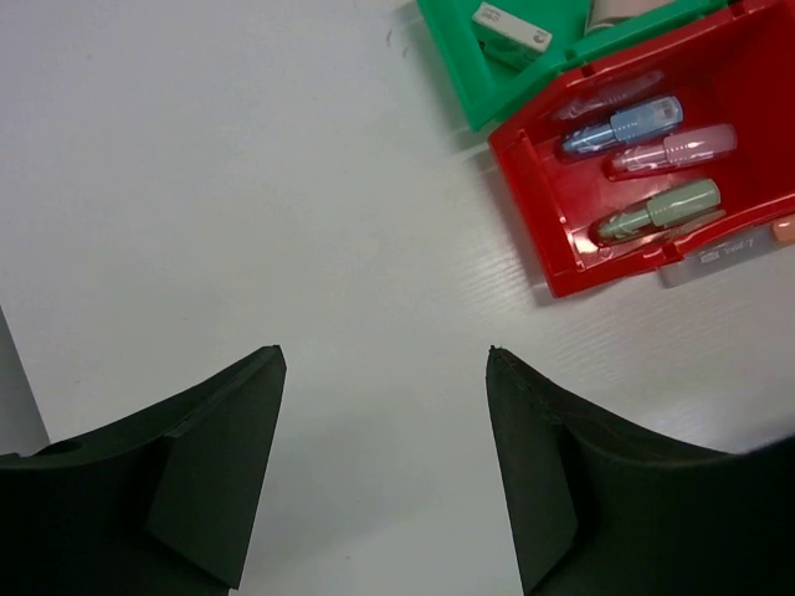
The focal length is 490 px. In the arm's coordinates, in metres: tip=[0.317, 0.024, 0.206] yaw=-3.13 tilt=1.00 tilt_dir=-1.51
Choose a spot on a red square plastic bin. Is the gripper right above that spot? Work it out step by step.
Red square plastic bin: pixel (727, 65)
Going straight down, the gripper lands at: (413, 360)
Gap right in the image ≈ 0.213 m
Gap up in the image ≈ 0.193 m
Image right, in the arm's axes = (cos(yaw), sin(yaw)) = (cos(-3.13), sin(-3.13)) = (-1.000, -0.012)
Image up, in the arm's axes = (-sin(yaw), cos(yaw)) = (0.012, -1.000)
Move = gap right × image right + gap up × image up = 0.213 × (-1.000, -0.012) + 0.193 × (0.012, -1.000) = (-0.211, -0.196) m
Goal = tip + move = (0.317, 0.024) + (-0.211, -0.196) = (0.106, -0.172) m
Distance to move = √((-0.211)² + (-0.196)²) = 0.288 m
Lined up (within 0.02 m)? 0.288 ≥ 0.02, so no
